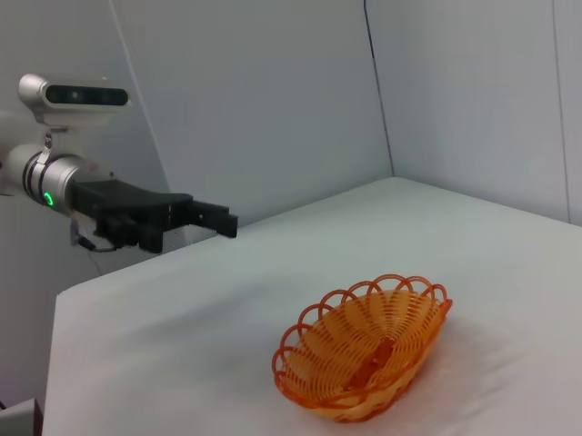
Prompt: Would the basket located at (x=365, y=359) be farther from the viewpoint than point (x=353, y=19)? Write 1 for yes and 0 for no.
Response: 0

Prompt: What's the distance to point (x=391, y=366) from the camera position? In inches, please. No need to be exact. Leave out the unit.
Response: 18

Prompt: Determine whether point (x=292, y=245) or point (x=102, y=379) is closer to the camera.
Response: point (x=102, y=379)

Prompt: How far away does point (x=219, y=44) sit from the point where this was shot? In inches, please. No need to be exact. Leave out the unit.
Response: 34

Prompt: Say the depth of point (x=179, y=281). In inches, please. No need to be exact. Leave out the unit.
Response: 30

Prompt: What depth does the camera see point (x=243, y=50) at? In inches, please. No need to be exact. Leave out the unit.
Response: 35

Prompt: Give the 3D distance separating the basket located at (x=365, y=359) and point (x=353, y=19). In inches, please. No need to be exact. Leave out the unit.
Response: 25

